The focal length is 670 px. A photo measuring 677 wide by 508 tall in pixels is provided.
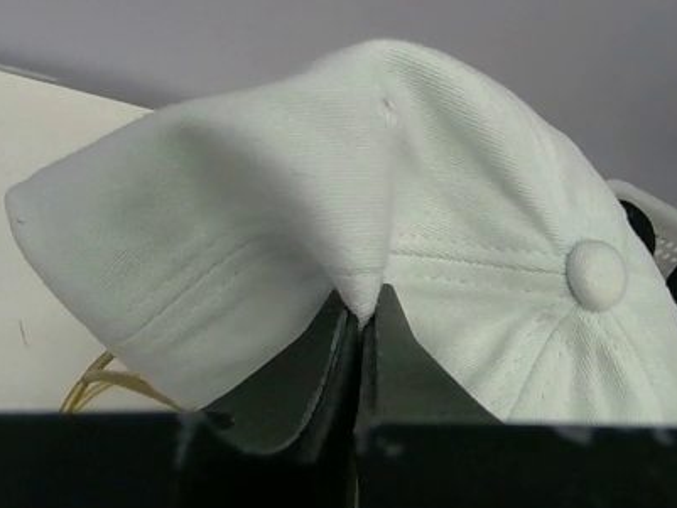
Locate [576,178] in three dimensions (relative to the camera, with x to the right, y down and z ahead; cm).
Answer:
(6.0, -1.9, 16.2)

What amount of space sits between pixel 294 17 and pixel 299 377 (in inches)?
15.71

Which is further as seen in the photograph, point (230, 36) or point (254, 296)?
point (230, 36)

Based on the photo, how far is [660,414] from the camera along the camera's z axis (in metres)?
0.157

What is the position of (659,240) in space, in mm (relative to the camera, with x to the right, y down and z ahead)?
(317, -13, 631)

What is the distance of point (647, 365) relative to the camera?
161 millimetres

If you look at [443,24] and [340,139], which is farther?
[443,24]

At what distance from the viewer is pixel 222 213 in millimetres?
154

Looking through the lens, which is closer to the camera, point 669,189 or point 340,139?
point 340,139

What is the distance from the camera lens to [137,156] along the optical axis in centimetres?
15.7

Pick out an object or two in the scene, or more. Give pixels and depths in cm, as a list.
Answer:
- white cap (397,235): 15.4 cm

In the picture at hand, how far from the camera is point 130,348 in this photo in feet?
0.539

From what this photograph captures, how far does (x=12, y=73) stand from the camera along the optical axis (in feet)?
1.664

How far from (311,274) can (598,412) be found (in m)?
0.077

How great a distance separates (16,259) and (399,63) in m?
0.395

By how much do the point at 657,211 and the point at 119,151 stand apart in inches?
22.53

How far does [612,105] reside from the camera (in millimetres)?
522

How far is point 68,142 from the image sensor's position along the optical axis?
50.5 cm
